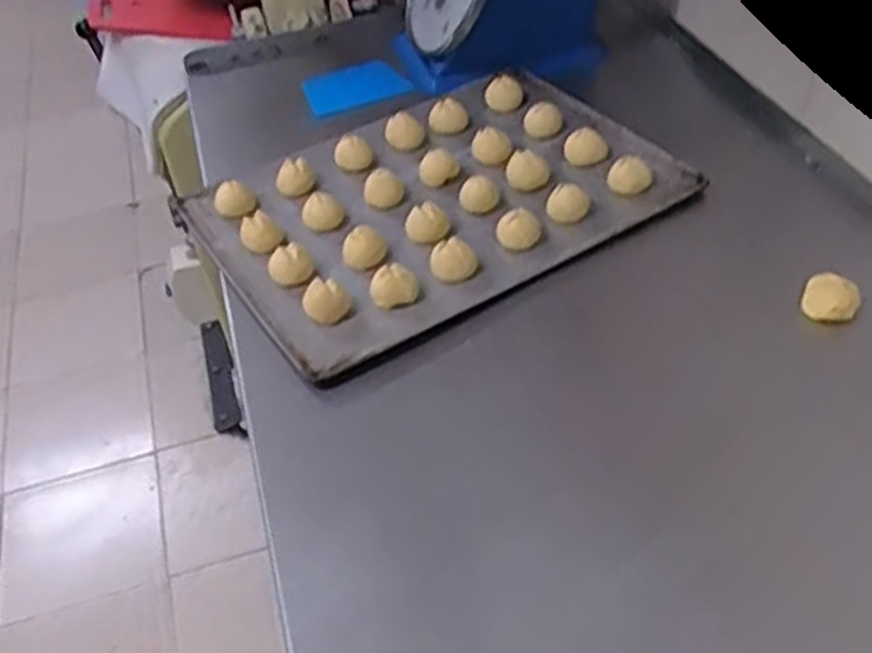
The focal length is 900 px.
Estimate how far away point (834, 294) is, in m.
0.76
